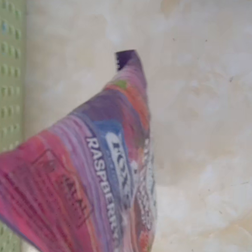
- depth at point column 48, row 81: 26.7 cm
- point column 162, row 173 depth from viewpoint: 27.7 cm
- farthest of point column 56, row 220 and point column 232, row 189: Point column 232, row 189
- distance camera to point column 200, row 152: 27.6 cm
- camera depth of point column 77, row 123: 9.4 cm
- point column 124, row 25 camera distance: 26.3 cm
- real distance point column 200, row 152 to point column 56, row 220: 21.9 cm
